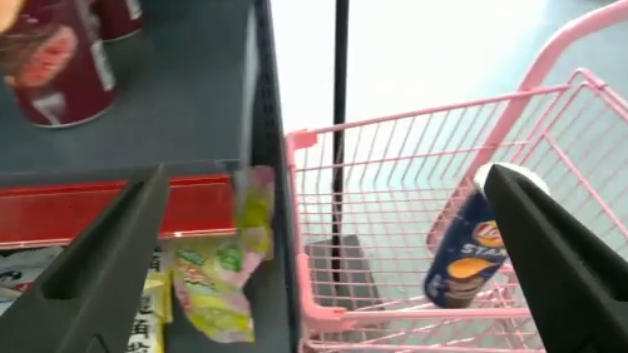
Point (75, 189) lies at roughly 23.2 centimetres from the camera.
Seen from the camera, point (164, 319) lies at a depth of 57.4 centimetres.
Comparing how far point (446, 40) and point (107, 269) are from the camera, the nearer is point (107, 269).
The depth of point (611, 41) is 221.6 centimetres.
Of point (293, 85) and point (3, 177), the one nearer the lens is point (3, 177).
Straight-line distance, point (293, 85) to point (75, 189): 178.0 centimetres.
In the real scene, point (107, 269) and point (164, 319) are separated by 55.4 centimetres, point to point.
